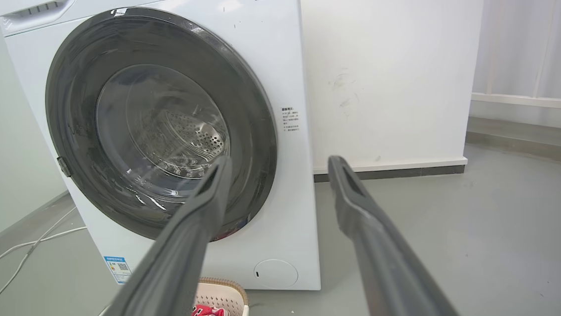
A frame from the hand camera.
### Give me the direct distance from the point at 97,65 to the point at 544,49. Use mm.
1789

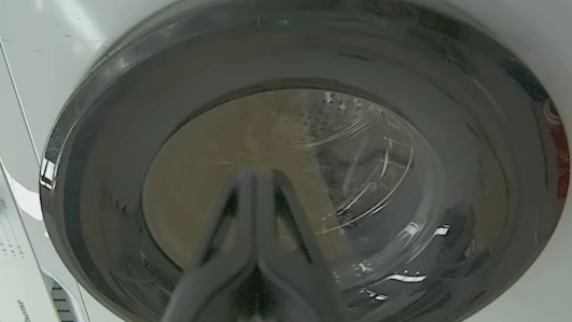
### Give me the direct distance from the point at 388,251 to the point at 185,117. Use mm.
299

